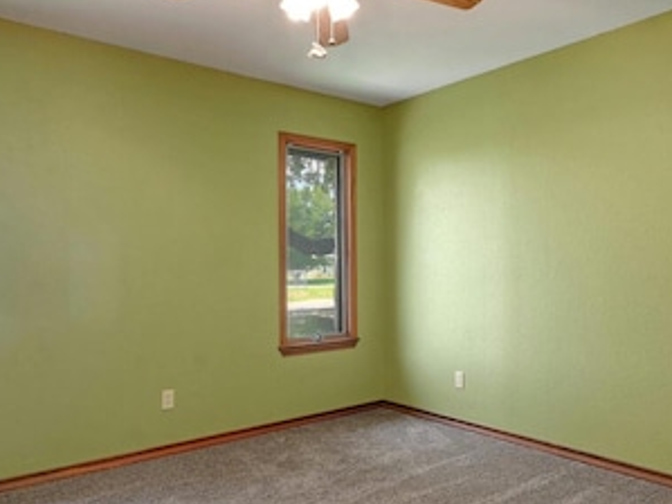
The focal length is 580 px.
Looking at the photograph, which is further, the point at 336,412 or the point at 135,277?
the point at 336,412

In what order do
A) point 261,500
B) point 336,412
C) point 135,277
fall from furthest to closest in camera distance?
point 336,412 → point 135,277 → point 261,500

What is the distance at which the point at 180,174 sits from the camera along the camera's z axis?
12.4ft

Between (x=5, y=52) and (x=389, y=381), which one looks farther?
(x=389, y=381)

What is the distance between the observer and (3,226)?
3195 millimetres

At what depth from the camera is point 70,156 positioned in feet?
11.2

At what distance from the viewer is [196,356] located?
3.79m

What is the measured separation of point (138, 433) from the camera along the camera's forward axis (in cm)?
356

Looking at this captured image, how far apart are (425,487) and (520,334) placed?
120 centimetres

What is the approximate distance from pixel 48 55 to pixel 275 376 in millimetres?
2375

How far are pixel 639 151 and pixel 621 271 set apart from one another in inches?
25.5

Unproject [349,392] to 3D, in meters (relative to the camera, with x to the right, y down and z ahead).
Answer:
(0.14, 1.11, 4.48)

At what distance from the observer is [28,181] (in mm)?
3267

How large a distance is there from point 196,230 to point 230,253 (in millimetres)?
272

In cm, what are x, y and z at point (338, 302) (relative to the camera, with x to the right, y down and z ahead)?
(5, 41, 459)

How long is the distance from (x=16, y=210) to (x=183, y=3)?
139 centimetres

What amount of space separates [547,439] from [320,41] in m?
2.67

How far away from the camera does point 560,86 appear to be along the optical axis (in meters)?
3.38

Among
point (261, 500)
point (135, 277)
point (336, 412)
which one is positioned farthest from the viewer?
point (336, 412)

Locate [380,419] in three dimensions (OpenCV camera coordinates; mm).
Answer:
(364, 1256, 4247)

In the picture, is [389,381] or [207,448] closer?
[207,448]

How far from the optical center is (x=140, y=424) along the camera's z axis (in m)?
3.57

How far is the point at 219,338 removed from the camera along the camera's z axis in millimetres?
3894
